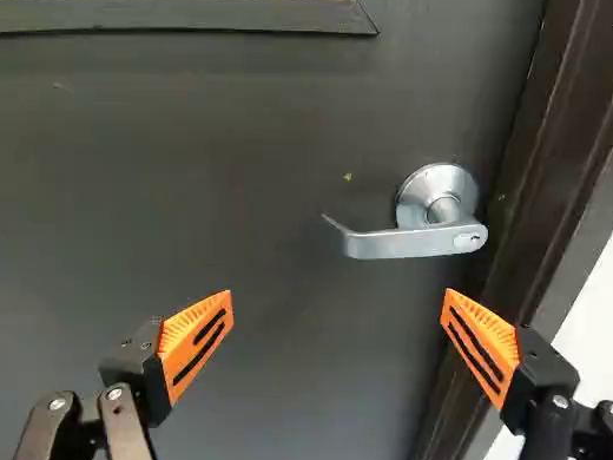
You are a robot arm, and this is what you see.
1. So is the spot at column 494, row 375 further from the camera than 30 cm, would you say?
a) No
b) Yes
a
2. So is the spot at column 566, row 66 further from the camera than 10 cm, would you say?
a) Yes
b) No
a
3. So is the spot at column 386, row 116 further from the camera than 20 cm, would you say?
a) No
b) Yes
b
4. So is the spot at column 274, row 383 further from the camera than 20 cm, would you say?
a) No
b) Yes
b
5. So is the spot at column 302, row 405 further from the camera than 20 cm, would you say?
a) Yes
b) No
a
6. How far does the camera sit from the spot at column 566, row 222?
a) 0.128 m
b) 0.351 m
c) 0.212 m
c
